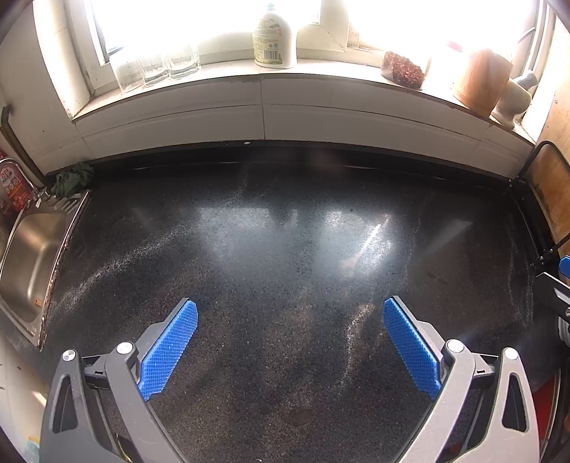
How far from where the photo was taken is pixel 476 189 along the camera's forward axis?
0.409m

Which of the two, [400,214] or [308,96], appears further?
[400,214]

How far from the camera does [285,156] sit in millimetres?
416

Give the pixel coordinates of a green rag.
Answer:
(71,178)

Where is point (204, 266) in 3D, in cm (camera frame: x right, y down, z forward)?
(-11.7, 5.0, 31.8)

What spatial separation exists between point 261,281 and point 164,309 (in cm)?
14.8

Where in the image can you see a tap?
(17,162)

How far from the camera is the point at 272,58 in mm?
285

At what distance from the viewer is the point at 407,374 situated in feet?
0.754

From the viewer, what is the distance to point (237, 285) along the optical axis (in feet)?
0.993

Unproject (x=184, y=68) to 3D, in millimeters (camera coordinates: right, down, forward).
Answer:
(-178, -287, 301)

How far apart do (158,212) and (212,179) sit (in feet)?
0.390

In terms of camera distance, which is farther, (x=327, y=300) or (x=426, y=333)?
(x=327, y=300)

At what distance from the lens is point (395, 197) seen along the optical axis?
1.267ft

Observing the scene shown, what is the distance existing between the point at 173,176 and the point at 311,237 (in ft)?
0.986

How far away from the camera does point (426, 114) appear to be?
313 millimetres

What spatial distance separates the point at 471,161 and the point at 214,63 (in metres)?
0.579

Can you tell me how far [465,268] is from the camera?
30.6cm
